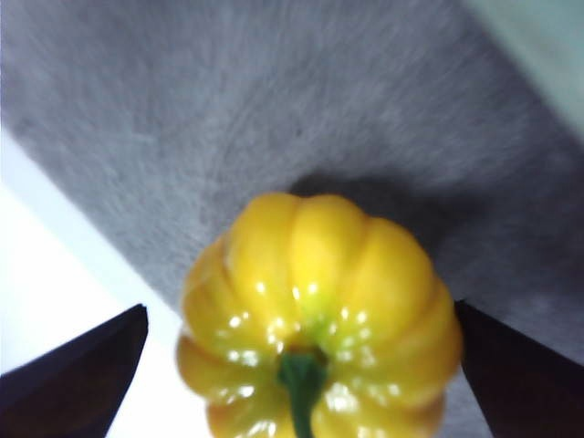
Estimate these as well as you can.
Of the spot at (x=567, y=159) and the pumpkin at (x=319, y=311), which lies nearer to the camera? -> The pumpkin at (x=319, y=311)
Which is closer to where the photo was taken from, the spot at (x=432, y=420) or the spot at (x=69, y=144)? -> The spot at (x=432, y=420)
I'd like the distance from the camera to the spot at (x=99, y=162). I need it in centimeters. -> 15.8 cm
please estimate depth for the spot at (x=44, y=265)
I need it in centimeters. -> 17.5 cm
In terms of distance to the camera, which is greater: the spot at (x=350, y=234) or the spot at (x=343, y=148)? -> The spot at (x=343, y=148)
